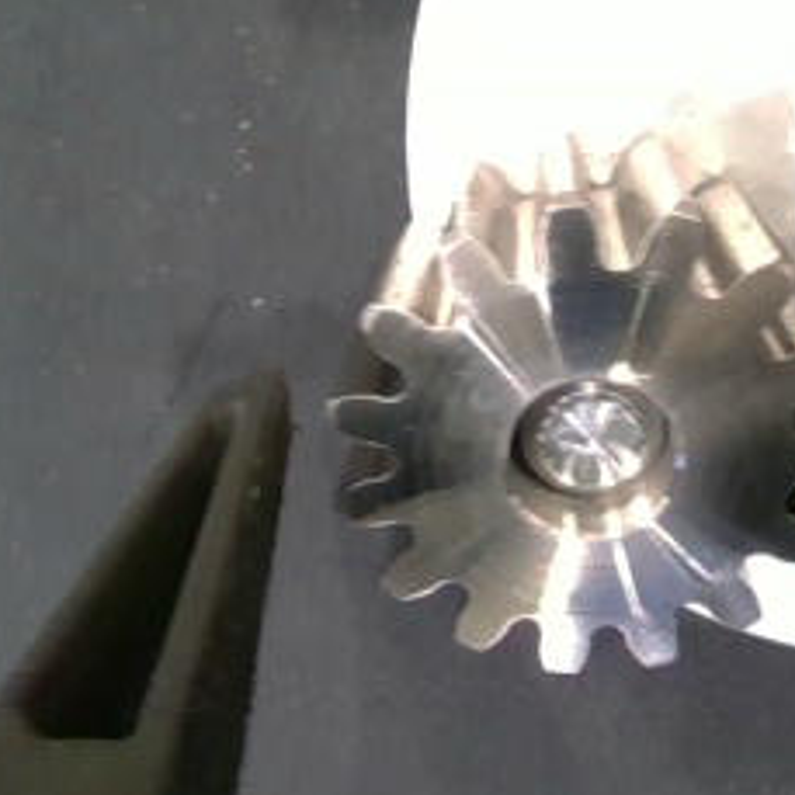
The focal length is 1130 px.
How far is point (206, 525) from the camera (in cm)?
9.8
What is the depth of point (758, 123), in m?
0.13
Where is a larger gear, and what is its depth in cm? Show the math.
Location: (609, 341)
Endpoints: (450, 586), (763, 233)
Span in the image = √((763 - 450)² + (586 - 233)²) = 472 px
Physical span ≈ 4.5 cm
Depth = focal length · physical span / span in the image = 1130 · 4.5 / 472 = 10.8 cm
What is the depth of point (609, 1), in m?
0.12
